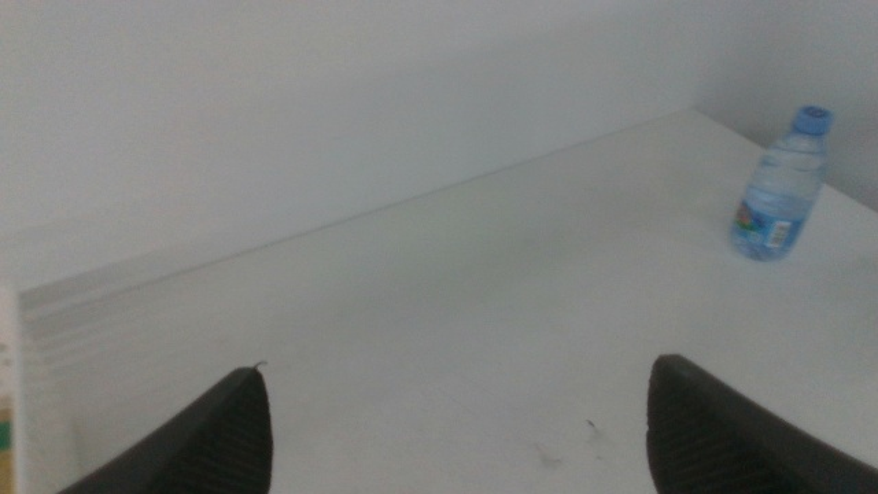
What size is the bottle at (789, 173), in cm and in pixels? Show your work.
Physical span ≈ 16.2 cm
Edges: (751, 258), (820, 107)
Span in the image = sqrt((820 - 751)^2 + (258 - 107)^2) = 166 px
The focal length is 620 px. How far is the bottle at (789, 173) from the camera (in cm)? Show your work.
Distance = focal length * physical span / span in the image = 620 * 16.2 / 166 = 60.5 cm
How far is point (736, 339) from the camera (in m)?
0.572
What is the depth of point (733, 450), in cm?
8.8
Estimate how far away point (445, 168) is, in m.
0.746
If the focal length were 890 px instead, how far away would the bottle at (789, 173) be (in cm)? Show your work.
Distance = focal length * physical span / span in the image = 890 * 16.2 / 166 = 86.9 cm
